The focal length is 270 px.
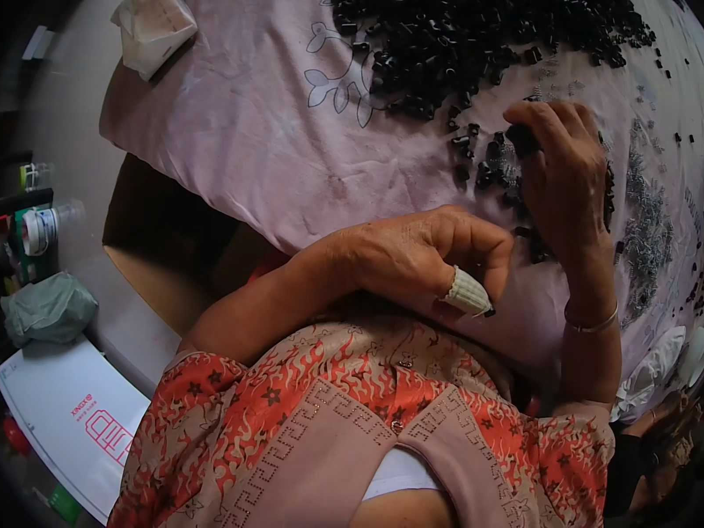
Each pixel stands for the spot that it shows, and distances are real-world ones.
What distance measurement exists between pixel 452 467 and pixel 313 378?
0.115m

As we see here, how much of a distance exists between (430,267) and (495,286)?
2.05 inches

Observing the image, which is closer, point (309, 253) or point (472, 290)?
point (472, 290)

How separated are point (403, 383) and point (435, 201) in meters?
0.152

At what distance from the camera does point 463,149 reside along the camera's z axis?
0.676 feet

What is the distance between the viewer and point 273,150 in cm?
22.4

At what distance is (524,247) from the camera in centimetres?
22.5

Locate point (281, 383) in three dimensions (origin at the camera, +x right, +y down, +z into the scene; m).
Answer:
(-0.047, 0.078, 0.162)

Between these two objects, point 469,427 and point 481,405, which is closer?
point 469,427

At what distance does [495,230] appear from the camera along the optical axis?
162 mm

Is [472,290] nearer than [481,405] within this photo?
Yes

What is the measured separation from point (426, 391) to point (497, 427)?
0.079m

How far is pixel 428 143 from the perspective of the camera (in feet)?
0.679

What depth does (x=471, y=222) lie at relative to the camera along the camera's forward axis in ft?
0.539

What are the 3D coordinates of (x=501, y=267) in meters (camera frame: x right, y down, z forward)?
(0.101, 0.003, 0.164)

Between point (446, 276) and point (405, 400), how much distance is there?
0.092 meters

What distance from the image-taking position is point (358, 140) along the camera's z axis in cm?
21.6

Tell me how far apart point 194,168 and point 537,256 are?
1.183ft

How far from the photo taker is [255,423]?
0.443 ft

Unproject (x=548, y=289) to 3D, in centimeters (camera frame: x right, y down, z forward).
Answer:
(21.3, 2.9, 23.6)

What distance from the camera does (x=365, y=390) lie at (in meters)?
0.186
